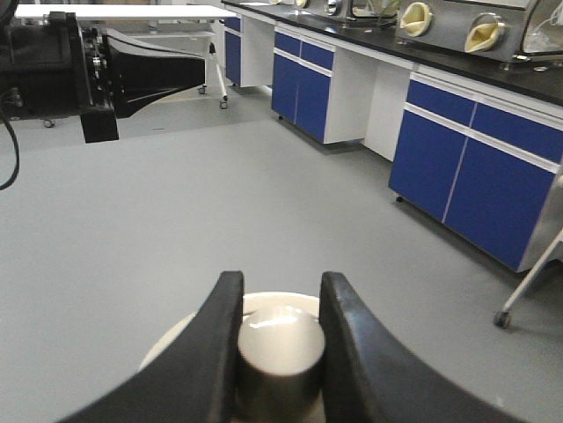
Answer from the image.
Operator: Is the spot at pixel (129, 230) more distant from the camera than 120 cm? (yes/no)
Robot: Yes
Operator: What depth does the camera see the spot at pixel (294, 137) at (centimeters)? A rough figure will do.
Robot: The depth is 312 cm.
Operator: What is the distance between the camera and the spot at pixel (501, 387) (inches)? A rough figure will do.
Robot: The spot at pixel (501, 387) sits about 52 in away.
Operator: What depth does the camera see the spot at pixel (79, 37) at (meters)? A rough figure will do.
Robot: 0.29 m, roughly.
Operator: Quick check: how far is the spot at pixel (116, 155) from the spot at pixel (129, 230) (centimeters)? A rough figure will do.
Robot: It's about 88 cm.
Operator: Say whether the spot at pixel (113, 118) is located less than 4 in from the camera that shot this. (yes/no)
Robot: No
